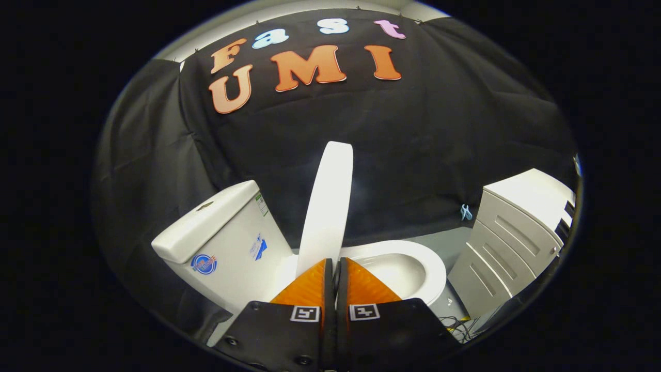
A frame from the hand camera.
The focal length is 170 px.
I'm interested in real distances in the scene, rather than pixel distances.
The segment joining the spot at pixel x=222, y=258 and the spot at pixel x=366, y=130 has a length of 0.908 metres.
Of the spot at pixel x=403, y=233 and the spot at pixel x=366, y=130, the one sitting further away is the spot at pixel x=403, y=233.
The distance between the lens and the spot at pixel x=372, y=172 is 0.974 metres.
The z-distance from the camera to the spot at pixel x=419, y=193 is 1.041 metres.
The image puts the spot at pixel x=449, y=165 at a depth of 0.949 metres.
